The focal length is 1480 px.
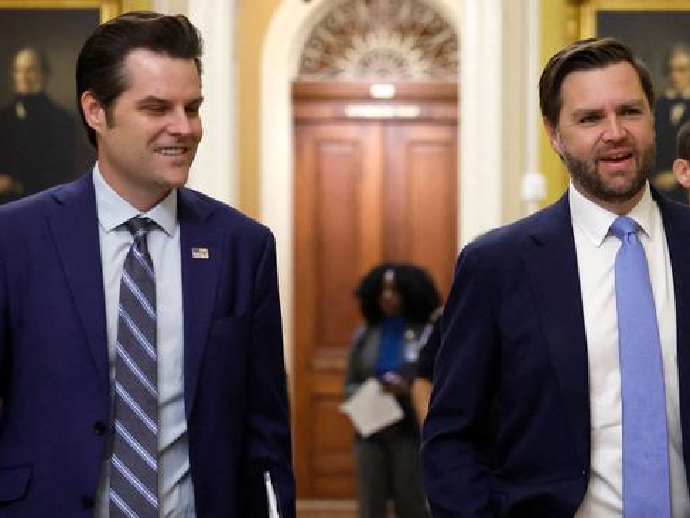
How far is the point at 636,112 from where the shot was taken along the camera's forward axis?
279cm

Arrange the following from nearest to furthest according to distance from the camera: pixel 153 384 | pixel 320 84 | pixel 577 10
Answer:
1. pixel 153 384
2. pixel 577 10
3. pixel 320 84

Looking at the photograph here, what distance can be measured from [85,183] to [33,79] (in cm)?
529

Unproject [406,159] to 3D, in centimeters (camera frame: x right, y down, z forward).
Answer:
(51, -83, 1235)

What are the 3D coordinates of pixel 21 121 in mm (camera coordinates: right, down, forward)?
(-1744, -744, 8018)

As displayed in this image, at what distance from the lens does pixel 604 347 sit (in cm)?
273

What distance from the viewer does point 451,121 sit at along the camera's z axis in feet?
40.1

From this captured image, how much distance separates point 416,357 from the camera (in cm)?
785

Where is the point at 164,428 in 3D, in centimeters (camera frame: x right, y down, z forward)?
(-34, 32, 278)

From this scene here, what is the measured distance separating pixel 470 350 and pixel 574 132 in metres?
0.46

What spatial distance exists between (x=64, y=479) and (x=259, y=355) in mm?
458

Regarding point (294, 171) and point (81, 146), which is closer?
point (81, 146)

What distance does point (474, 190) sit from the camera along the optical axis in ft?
27.9

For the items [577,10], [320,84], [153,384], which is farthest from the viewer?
[320,84]

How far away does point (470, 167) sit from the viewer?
852cm

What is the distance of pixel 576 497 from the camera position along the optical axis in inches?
105

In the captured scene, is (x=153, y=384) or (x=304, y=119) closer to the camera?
(x=153, y=384)

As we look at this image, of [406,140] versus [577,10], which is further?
[406,140]

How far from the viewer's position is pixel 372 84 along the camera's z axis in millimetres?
12092

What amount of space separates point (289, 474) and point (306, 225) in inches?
371

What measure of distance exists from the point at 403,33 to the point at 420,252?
5.93 feet

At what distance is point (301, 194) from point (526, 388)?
957 centimetres

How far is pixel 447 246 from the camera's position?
1228 centimetres
